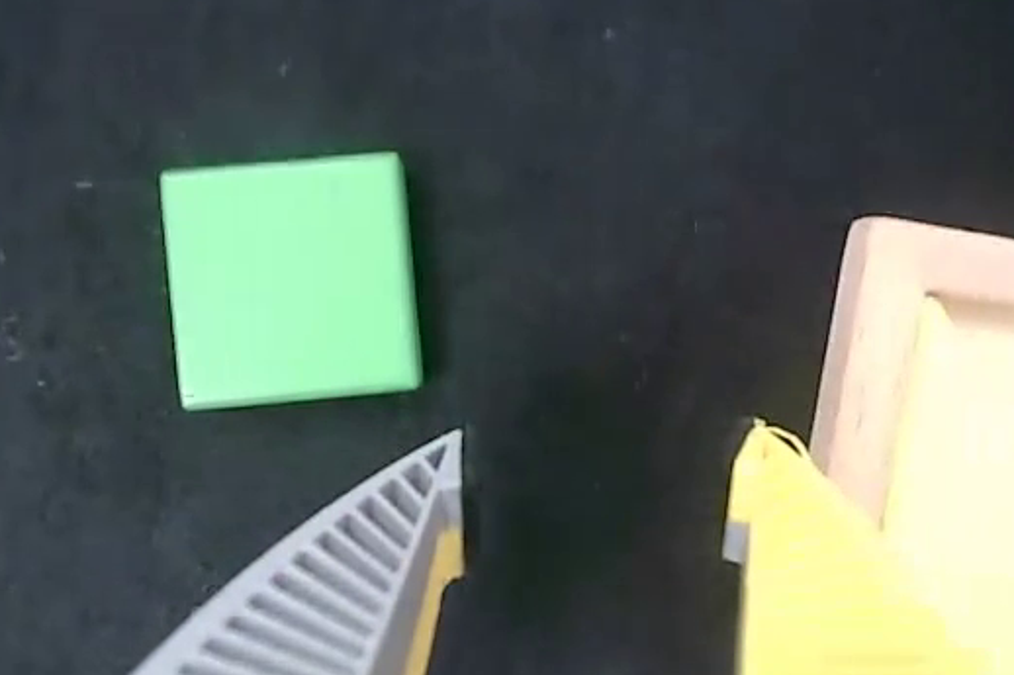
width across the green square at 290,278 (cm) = 3.5
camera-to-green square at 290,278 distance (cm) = 13.1
